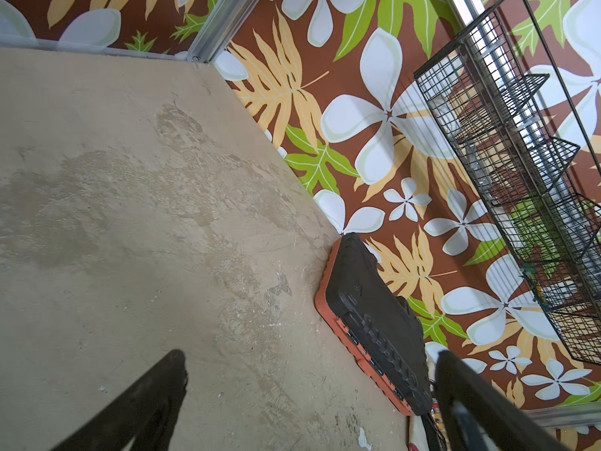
What's the range from the camera to the spot at pixel (409, 283)?
=> approx. 25.1 inches
Depth of the black tool case at (377, 312) from the viewer?
=> approx. 16.5 inches
Tell me which of the spot at pixel (207, 431) and the spot at pixel (253, 378) is more distant from the lens.
=> the spot at pixel (253, 378)
Tell me the depth offset from the spot at pixel (119, 267) to the spot at pixel (595, 326).
=> approx. 11.8 inches
Camera distance of the spot at pixel (271, 178)?
=> approx. 18.7 inches
How far does the spot at pixel (284, 79) lie from the point of view of this shot?
=> approx. 20.5 inches
